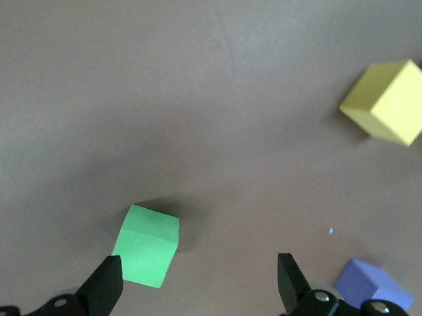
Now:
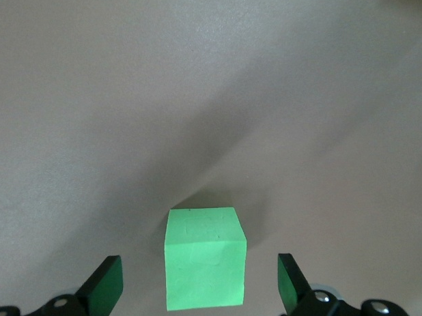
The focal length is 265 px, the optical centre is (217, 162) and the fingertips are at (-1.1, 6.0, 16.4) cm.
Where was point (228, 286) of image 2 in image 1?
[154, 271]
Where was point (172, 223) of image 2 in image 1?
[131, 214]
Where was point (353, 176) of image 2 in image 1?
[271, 224]
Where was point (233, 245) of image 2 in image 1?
[168, 244]
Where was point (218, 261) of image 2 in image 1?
[153, 251]
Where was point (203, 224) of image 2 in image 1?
[152, 223]
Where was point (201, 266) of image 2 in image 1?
[141, 251]
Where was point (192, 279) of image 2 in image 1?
[131, 258]
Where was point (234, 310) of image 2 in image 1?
[152, 290]
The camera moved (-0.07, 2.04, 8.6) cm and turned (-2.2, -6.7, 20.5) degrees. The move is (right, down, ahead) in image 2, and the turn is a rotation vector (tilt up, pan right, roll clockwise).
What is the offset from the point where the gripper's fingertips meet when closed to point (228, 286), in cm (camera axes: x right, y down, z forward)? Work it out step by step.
Same point in image 1: (154, 271)
Lens distortion: small
With the camera's turn undone = (154, 271) rotated by (2.2, 6.7, -20.5) degrees = (225, 268)
Shift in y = 268 - 286 = -18 px
Pixels from centre = 268 - 162 = 106 px
Depth = (focal length * move down - pixels from centre * move ahead) / shift = (265 * 2.04 - 106 * 8.6) / (-18) = (540.6 - 911.6) / (-18) = -371 / (-18) = 20.6 cm
Right of the camera = (x - centre x) * depth / focal length = (228 - 217) * 20.6 / 265 = 0.9 cm
Down from the camera = (y - centre y) * depth / focal length = (286 - 162) * 20.6 / 265 = 9.6 cm
Offset = (right, down, depth) - fingertips = (0.9, 9.6, 20.6) - (-1.1, 6.0, 16.4) = (2.0, 3.6, 4.2) cm
If I closed now, would that point be between the fingertips? no
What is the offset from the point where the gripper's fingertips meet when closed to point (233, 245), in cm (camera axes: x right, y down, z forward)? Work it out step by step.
Same point in image 1: (168, 244)
Lens distortion: small
With the camera's turn undone = (168, 244) rotated by (2.2, 6.7, -20.5) degrees = (228, 239)
Shift in y = 239 - 245 = -6 px, too small to triangulate
Estimated depth: about 19.6 cm
Right of the camera = (x - centre x) * depth / focal length = (233 - 217) * 19.6 / 265 = 1.2 cm
Down from the camera = (y - centre y) * depth / focal length = (245 - 162) * 19.6 / 265 = 6.1 cm
Offset = (right, down, depth) - fingertips = (1.2, 6.1, 19.6) - (-1.1, 6.0, 16.4) = (2.3, 0.1, 3.2) cm
If I closed now, would that point be between the fingertips? no
